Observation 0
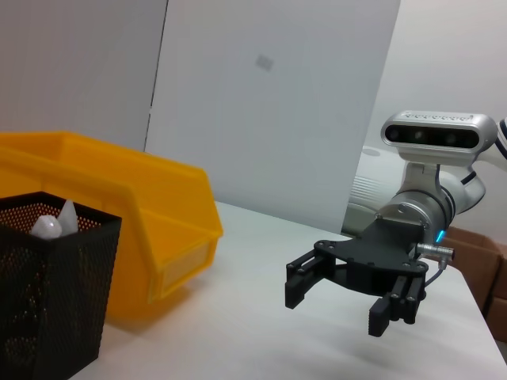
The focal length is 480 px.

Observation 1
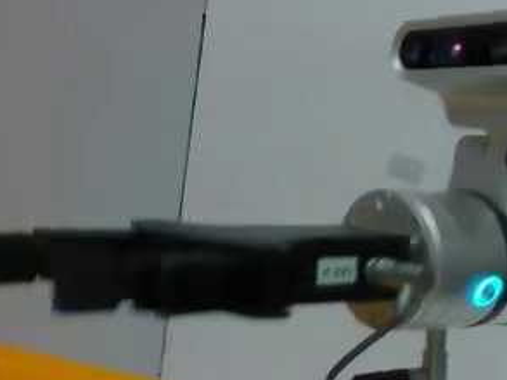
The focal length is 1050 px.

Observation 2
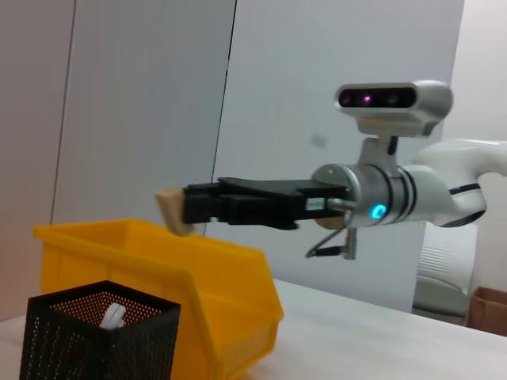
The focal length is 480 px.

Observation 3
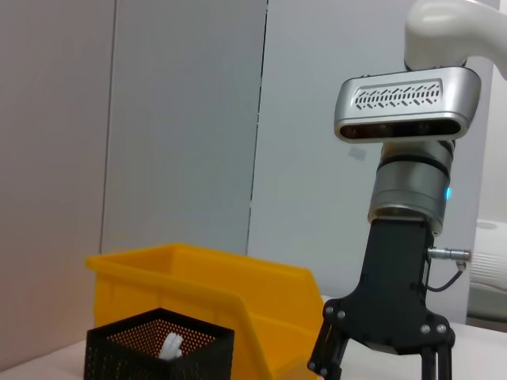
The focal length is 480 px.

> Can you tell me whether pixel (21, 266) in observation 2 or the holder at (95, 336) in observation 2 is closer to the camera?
the holder at (95, 336) in observation 2
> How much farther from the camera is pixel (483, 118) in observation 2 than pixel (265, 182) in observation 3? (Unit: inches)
66.4 inches
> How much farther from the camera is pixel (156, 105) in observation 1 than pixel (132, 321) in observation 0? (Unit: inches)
18.6 inches
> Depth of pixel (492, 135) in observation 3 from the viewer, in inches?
roughly 103.2 inches
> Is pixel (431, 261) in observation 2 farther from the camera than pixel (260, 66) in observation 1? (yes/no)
yes
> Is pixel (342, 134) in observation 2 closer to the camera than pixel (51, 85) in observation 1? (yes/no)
no
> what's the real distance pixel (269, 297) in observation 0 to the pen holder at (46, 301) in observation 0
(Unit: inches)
roughly 11.3 inches
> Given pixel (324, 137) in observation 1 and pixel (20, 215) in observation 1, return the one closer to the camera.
pixel (20, 215) in observation 1
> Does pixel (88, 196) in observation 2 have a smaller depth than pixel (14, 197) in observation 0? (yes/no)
no
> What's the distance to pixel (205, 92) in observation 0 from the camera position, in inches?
roughly 35.5 inches
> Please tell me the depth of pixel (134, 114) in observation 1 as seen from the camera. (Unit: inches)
roughly 34.1 inches
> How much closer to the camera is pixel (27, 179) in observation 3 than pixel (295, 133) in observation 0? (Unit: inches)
15.2 inches
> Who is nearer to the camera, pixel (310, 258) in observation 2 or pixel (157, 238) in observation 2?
pixel (157, 238) in observation 2
